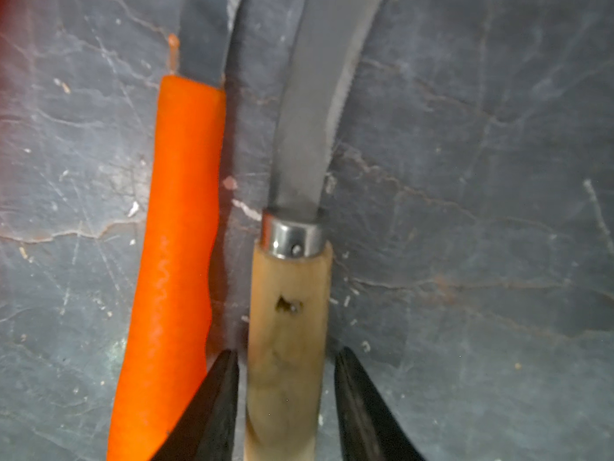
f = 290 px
<question>For the fingertips to meet the wood-handled sickle near (288, 299), what sideways, vertical and forward/back shift is required in centimetres? Format: JSON Use signs: + is right and up and forward.</question>
<answer>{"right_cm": 0.0, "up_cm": 3.7, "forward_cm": -1.0}</answer>
<question>Is the gap between the fingertips and the orange-handled sickle near (174, 254) smaller than 10 cm? Format: JSON</question>
<answer>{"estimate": true}</answer>
